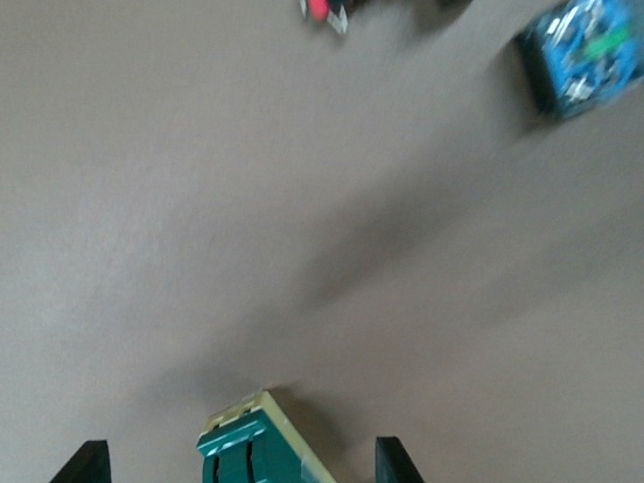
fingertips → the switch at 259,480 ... 6.0 cm
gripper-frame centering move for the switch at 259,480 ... 0.5 cm to the right / 4.0 cm down
